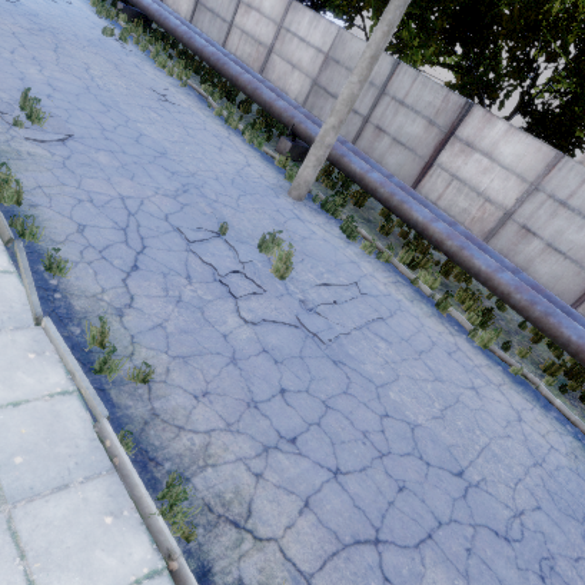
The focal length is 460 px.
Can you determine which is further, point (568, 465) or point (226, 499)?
point (568, 465)

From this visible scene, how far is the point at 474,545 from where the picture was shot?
5613 millimetres

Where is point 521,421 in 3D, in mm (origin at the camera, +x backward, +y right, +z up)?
(-8769, 4122, -2400)

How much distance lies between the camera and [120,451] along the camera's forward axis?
4.04 metres

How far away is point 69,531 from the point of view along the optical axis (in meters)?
3.40

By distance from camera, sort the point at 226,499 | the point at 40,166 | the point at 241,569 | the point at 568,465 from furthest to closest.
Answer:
the point at 568,465 > the point at 40,166 > the point at 226,499 > the point at 241,569

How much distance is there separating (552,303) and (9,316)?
11372 millimetres

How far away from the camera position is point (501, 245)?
14.2m

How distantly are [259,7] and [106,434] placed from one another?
2012cm

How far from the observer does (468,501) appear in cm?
623

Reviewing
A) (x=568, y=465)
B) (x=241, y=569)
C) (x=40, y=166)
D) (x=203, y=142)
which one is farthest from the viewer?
(x=203, y=142)

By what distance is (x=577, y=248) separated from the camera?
13030 mm

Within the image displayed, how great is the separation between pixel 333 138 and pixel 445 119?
4849 millimetres

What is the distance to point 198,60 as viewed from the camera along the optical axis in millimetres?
19736

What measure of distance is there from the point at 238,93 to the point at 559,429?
53.2 ft

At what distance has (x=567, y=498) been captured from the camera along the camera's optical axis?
746 cm

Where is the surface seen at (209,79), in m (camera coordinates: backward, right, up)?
(-18.90, -3.44, 8.43)

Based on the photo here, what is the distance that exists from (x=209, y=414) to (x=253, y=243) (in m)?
4.78

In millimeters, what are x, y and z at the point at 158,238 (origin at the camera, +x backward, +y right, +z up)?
(-7711, -2329, 910)

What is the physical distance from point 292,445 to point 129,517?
7.26ft

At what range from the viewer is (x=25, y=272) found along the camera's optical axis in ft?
17.4

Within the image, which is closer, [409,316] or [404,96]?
[409,316]

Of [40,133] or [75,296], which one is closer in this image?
[75,296]
